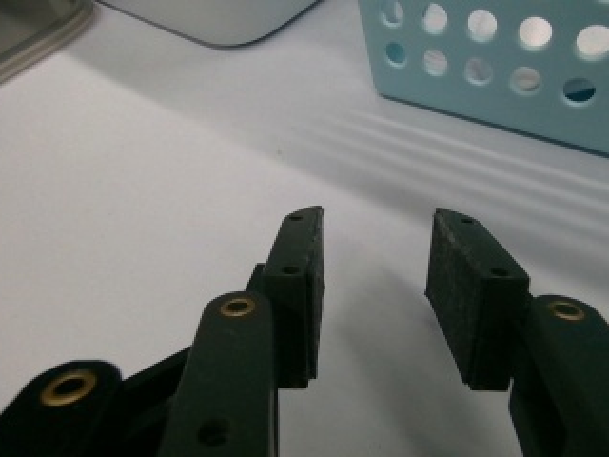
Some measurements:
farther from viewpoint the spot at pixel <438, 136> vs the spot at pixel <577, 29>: The spot at pixel <438, 136>.
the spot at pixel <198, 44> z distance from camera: 0.23 metres.
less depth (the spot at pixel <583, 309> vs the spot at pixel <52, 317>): The spot at pixel <583, 309>.
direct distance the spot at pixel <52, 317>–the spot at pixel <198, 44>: 0.15 metres.
